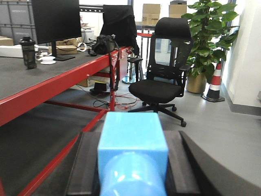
Input: please estimate depth for point (x=103, y=160)
Give it in cm.
Output: about 8.1 cm
Input: Camera distance of point (x=87, y=76), in cm?
Output: about 154.3 cm
Input: Tell me the distance from the viewpoint to the light blue block at (x=132, y=130). Give it in cm.
Output: about 9.1 cm
Input: Identify whichever of point (x=206, y=182) and point (x=186, y=119) lies farther from the camera.
Output: point (x=186, y=119)
Input: How far back from the lens is point (x=23, y=99), in cm?
Output: about 100.1 cm
